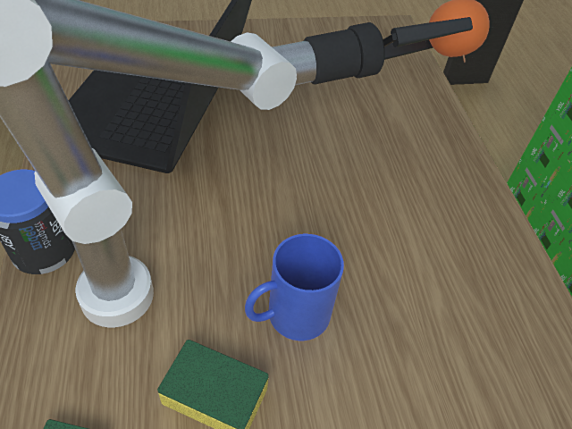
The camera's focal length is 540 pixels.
In this image, the mug at [303, 272] is behind the sponge at [213, 388] by roughly 107mm.
Taking depth into account, the mug at [303, 272] and the spot at pixel [37, 289] are 340mm apart.
As for the spot at pixel [155, 89] and the spot at pixel [37, 289], the farther away is the spot at pixel [155, 89].
Measured from the camera, the spot at pixel [148, 162] is 826mm away.
The jar at [30, 226] and the sponge at [213, 388] sit about 283mm from each other.
By my estimate, the jar at [30, 226] is 625mm from the camera.
The distance from the camera to the spot at pixel [516, 103] comes out to 2462mm.
